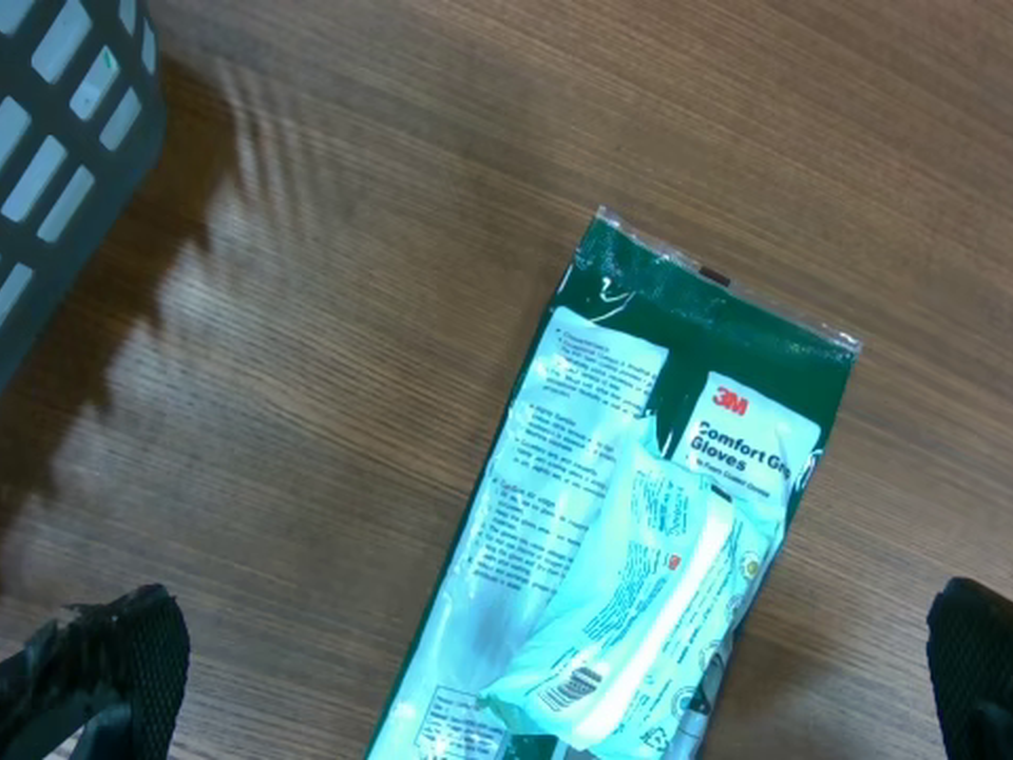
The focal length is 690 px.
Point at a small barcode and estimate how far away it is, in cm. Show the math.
Pixel: (579, 687)
Edge pixels: (549, 705), (596, 673)
Apparent size = √((596 - 549)² + (705 - 673)²) = 57 px
Real size ≈ 2.1 cm
Depth = focal length × real size / apparent size = 690 × 2.1 / 57 = 25.4 cm
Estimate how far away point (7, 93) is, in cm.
17.3
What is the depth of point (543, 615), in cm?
27.3
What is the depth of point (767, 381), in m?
0.302
